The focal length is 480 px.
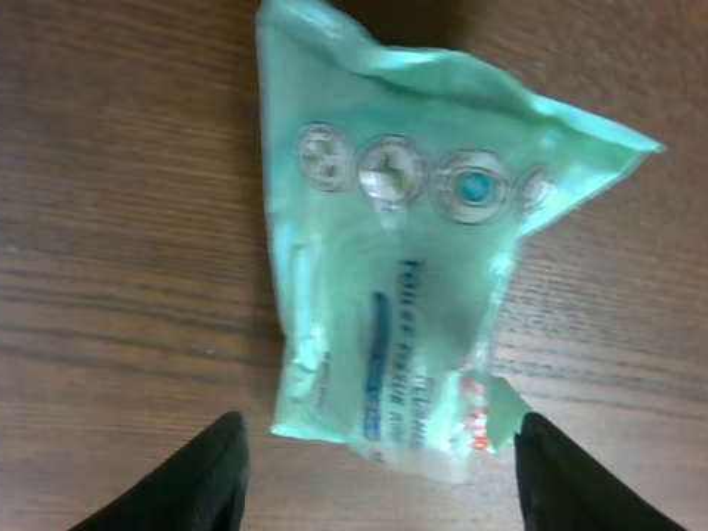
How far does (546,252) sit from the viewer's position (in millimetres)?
152

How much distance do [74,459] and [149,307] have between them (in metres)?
0.069

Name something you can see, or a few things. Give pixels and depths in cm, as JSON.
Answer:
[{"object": "green packet", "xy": [410, 266], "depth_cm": 9.7}]

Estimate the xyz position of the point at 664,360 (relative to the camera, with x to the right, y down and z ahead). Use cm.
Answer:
(12.2, 3.7, 18.1)

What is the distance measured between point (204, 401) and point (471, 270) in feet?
0.362

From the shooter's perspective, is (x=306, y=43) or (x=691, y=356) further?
(x=691, y=356)

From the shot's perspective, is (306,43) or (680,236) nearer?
(306,43)

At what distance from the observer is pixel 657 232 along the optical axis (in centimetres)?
15.4

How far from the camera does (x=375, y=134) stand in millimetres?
96

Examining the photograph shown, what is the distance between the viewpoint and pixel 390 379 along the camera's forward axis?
0.329ft

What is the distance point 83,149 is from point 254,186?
0.043 meters

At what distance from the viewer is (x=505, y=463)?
0.649 feet

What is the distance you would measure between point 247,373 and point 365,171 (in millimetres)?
92

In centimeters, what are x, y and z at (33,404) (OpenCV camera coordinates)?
(-10.2, 4.5, 15.7)

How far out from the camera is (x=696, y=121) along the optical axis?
0.452ft

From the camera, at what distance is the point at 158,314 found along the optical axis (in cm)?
14.7

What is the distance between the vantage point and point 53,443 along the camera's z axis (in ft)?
0.539

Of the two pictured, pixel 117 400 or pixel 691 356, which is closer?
pixel 117 400
